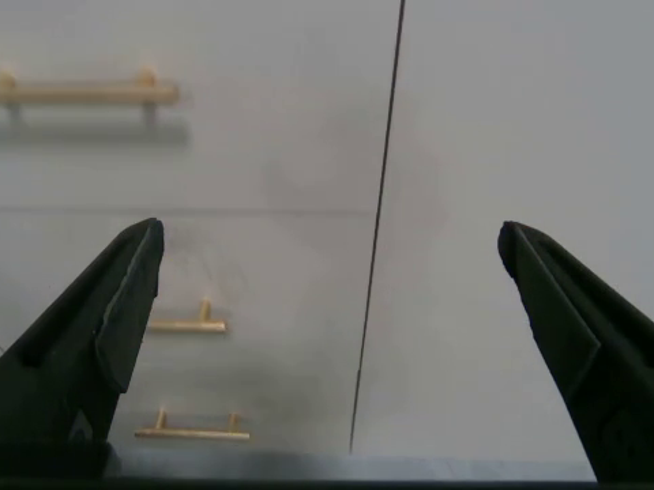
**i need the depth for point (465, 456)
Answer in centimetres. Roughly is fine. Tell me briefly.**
It's roughly 77 centimeters from the lens.

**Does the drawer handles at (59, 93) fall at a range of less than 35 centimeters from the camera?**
yes

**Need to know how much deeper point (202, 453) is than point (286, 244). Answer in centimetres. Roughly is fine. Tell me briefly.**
Approximately 33 centimeters.

